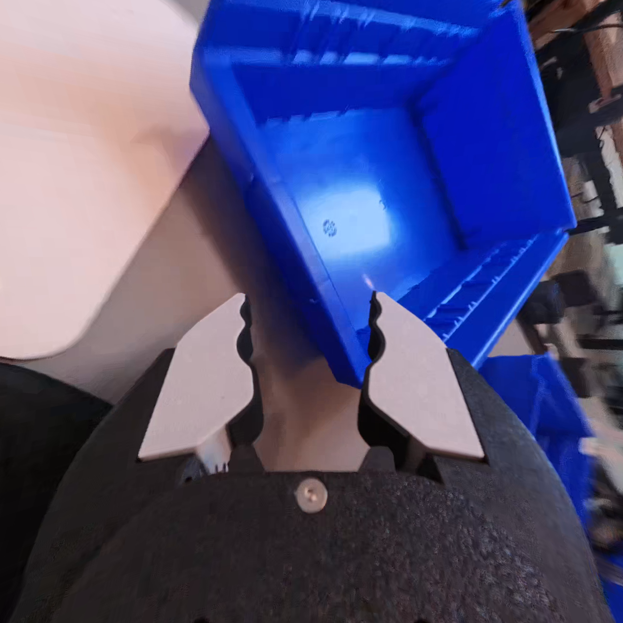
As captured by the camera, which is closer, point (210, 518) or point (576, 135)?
point (210, 518)

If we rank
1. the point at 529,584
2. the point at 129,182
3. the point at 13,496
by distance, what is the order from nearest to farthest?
the point at 529,584 → the point at 13,496 → the point at 129,182

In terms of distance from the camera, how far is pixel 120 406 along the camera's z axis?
0.232 feet

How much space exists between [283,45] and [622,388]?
4854 millimetres

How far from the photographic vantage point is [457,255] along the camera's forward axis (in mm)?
326

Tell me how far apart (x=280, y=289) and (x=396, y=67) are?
21.0 centimetres

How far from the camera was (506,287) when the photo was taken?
0.210m

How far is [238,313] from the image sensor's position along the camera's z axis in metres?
0.109

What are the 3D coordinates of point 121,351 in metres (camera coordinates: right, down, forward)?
(-0.103, 0.022, 0.141)

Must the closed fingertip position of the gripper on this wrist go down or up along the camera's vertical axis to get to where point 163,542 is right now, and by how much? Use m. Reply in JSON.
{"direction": "down", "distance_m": 0.047}

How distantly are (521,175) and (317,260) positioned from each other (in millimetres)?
274

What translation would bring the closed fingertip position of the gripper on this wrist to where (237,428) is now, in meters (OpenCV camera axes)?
(-0.019, 0.039, -0.076)

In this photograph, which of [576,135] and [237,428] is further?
[576,135]

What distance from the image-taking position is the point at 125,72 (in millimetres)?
154

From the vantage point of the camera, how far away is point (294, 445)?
0.632 ft

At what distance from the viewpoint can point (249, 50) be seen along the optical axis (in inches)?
5.30

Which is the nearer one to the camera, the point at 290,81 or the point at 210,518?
the point at 210,518

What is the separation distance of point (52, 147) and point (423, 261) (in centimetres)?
30.5

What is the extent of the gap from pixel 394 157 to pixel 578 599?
0.320 m

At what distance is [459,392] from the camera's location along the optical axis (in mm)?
75

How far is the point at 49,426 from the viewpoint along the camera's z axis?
0.111 m

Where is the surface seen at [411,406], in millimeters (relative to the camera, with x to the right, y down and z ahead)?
(27, 26, 71)

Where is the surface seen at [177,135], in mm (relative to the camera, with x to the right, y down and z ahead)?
(-86, -112, 167)

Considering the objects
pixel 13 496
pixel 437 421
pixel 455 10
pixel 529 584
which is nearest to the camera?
pixel 529 584

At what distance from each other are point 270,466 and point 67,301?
0.510 ft

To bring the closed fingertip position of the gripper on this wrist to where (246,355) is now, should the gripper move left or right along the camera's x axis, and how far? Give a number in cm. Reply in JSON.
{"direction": "left", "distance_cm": 2.6}

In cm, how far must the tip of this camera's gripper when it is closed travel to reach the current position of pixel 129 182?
12.4
